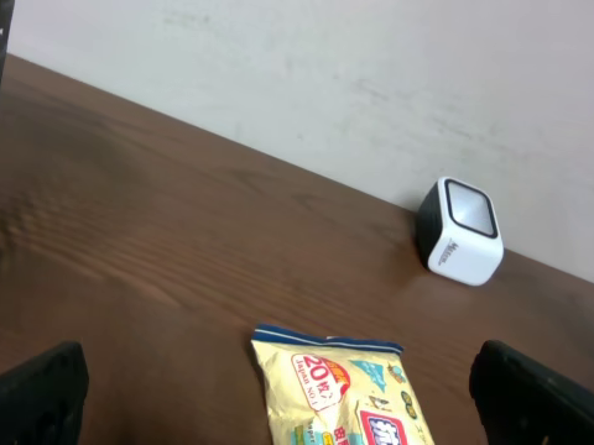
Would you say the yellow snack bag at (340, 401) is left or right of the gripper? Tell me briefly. Looks like right.
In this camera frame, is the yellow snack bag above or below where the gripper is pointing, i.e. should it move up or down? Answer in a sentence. That's a move down.
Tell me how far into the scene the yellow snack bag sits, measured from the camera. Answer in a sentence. The depth is 9.9 inches.
